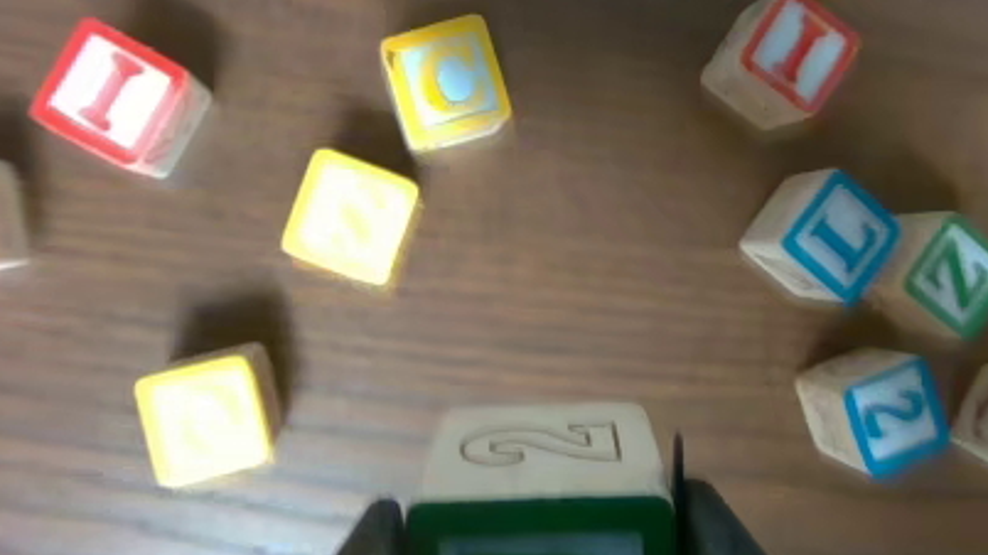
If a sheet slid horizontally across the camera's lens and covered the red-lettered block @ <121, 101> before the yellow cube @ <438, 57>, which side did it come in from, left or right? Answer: left
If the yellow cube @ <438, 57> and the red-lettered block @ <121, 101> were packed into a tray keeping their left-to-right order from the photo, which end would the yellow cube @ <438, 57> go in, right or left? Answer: right
